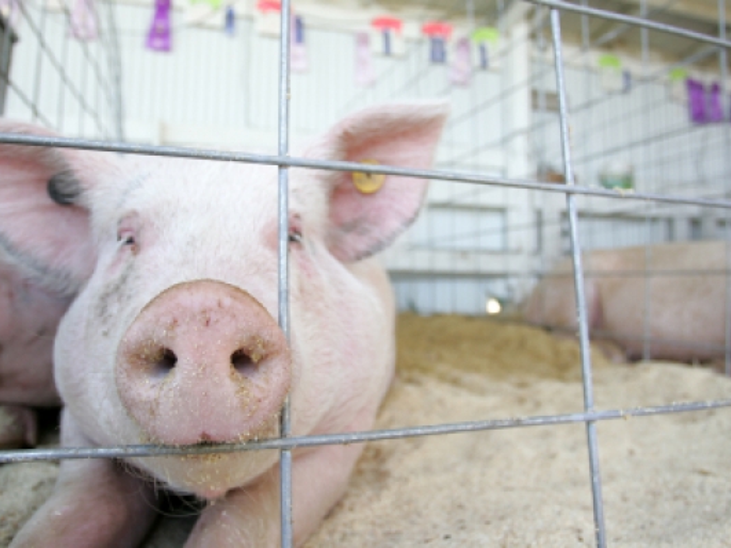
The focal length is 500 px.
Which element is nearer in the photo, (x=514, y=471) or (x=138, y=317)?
(x=138, y=317)

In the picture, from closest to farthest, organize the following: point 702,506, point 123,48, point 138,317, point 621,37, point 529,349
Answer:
point 138,317
point 702,506
point 529,349
point 123,48
point 621,37

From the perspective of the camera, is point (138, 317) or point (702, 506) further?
point (702, 506)

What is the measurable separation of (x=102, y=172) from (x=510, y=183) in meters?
1.01

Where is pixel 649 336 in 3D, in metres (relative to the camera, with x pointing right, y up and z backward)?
(1.85, -0.41, -3.22)

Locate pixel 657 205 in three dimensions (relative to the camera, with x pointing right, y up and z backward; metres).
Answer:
(2.14, 0.50, -3.63)

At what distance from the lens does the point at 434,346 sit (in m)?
3.31

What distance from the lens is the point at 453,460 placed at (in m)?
1.46

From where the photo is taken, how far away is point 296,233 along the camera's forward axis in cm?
118

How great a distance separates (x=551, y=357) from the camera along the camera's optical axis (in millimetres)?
3095

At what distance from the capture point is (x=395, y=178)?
1382mm

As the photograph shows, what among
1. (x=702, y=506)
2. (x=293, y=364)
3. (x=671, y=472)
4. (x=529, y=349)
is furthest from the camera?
(x=529, y=349)

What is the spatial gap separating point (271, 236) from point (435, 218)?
4.46 metres

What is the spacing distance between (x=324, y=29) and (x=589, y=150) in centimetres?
357

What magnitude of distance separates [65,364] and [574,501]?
1199 millimetres

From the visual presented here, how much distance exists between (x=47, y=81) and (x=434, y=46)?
3.77 metres

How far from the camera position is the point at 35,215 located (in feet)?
4.35

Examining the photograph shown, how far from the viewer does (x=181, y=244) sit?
96cm

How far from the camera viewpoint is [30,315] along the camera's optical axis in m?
1.56

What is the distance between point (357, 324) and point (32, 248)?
2.87 ft

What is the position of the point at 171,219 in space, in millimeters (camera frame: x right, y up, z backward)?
(-393, 110, -1029)

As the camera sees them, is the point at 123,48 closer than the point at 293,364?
No

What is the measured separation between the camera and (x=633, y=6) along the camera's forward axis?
5.69 metres
